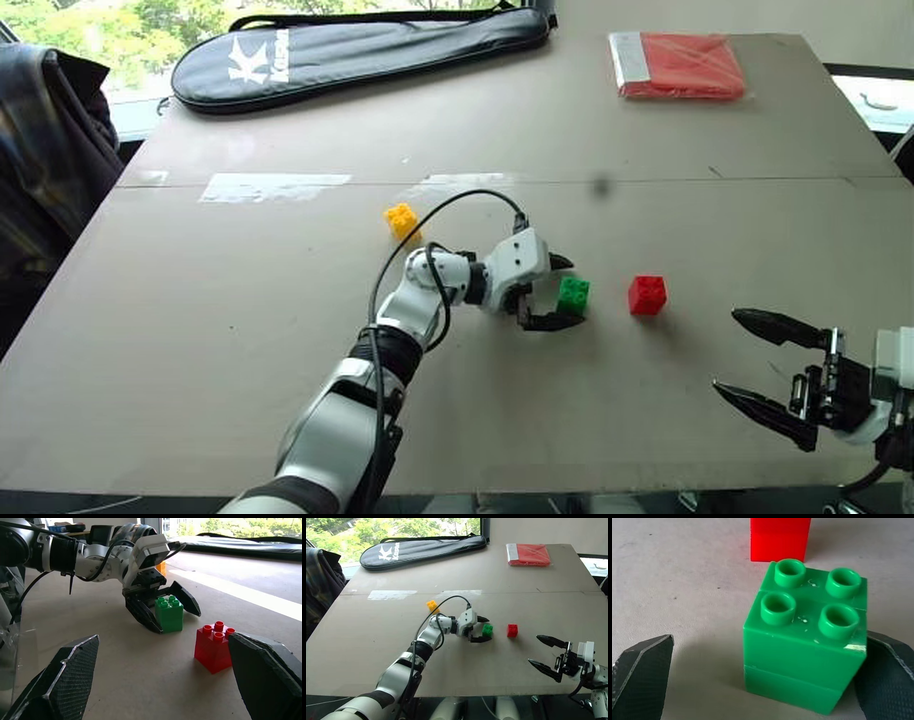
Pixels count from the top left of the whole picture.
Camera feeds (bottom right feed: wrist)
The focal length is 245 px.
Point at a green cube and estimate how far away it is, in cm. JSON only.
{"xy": [804, 639], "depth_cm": 6.8}
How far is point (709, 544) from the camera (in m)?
0.159
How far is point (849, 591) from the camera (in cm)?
7.4
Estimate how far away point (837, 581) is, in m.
0.080
